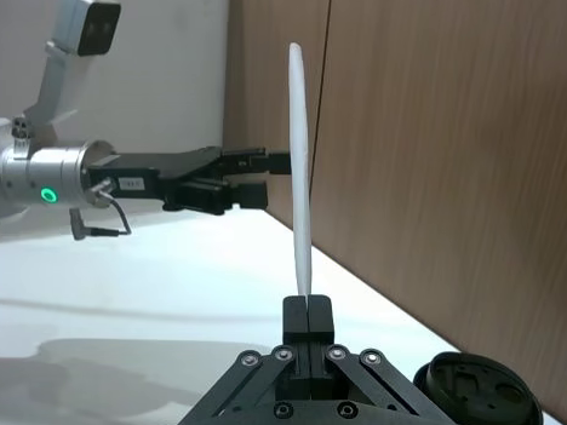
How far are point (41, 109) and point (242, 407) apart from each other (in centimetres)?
33.5

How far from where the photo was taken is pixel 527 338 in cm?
49.6

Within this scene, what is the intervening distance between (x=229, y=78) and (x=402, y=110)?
52.6 centimetres

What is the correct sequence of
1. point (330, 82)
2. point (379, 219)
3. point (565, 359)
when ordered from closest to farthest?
point (565, 359) < point (379, 219) < point (330, 82)

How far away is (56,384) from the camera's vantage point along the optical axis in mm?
477

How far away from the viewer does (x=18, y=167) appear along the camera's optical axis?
1.229 feet

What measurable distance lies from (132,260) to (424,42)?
1.660 feet

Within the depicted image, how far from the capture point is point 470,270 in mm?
546

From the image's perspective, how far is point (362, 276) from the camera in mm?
715

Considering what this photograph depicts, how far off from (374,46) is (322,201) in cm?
26.0

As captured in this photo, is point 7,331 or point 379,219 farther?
point 379,219

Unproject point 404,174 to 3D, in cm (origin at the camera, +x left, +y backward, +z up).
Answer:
(-15.5, -61.5, 4.9)

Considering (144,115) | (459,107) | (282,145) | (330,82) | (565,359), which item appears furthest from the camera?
(144,115)

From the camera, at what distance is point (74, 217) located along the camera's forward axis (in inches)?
15.92

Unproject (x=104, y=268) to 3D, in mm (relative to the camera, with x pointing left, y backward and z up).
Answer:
(261, -693, -81)

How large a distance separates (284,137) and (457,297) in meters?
0.43

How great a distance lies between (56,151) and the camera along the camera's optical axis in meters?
0.37

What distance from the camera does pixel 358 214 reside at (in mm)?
705

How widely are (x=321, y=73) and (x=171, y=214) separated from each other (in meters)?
0.39

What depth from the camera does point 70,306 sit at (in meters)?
0.60

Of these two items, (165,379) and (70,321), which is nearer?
(165,379)

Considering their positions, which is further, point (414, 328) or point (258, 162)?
point (414, 328)

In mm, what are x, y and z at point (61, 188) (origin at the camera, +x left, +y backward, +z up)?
(175, -371, 19)
